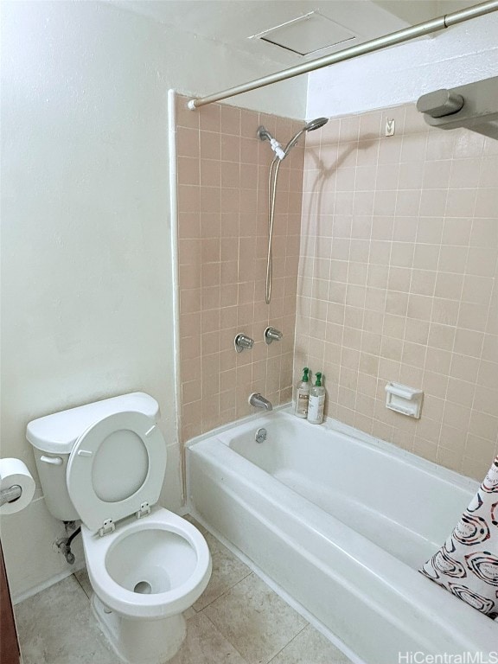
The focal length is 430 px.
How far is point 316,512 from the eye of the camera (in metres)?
1.56

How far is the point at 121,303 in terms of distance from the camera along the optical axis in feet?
5.50

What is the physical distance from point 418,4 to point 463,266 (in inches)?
37.4

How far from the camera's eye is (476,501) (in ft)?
3.83

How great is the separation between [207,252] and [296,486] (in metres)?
1.27

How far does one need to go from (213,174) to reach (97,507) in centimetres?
138

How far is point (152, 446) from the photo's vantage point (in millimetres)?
1606

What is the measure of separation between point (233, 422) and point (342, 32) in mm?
1743

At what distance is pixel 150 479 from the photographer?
1620 mm

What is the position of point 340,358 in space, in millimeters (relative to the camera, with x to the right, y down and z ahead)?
(465, 134, 2188)

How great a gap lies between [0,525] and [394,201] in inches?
78.1

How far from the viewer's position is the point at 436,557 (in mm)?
1290

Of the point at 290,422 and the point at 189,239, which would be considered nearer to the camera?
the point at 189,239

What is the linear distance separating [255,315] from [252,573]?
115 cm

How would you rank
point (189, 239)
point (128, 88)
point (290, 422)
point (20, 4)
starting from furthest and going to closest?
1. point (290, 422)
2. point (189, 239)
3. point (128, 88)
4. point (20, 4)

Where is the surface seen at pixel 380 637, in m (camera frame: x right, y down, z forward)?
(0.40, 0.92, 1.29)

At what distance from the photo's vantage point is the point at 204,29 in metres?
1.61

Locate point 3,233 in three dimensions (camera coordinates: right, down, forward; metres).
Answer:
(-0.78, -0.31, 1.36)

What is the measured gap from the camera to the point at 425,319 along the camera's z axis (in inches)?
72.0

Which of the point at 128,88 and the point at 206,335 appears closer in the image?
the point at 128,88

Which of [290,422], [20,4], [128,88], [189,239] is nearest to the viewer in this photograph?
[20,4]

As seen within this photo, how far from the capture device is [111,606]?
1263 millimetres
